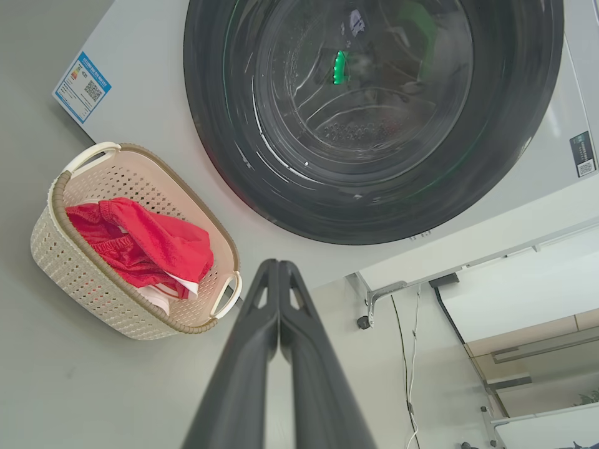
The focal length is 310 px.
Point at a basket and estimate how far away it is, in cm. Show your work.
Position in the image: (128, 173)
Edges: (81, 305), (193, 193)
Span in pixels = sqrt((193 - 81)^2 + (305 - 193)^2) = 158 px
Physical span: about 23.6 cm
Distance from the camera = focal length * physical span / span in pixels = 310 * 23.6 / 158 = 46.3 cm
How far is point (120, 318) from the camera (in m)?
0.420
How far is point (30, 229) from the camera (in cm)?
40.2
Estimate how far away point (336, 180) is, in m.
0.484
